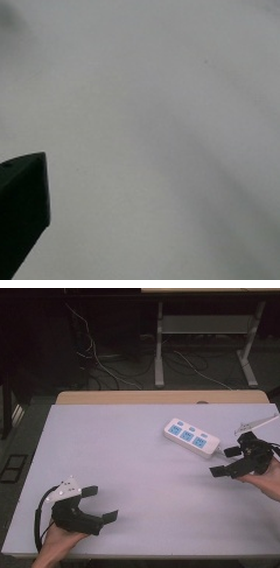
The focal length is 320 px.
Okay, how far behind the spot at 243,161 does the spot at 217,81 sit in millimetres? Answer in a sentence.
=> The gap is 31 millimetres.
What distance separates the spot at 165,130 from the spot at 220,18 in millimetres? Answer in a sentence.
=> My estimate is 105 millimetres.
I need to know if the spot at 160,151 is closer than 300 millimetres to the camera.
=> Yes
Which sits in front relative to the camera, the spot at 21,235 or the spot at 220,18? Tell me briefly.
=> Closer: the spot at 21,235
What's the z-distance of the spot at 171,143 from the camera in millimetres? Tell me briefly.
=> Looks like 221 millimetres.
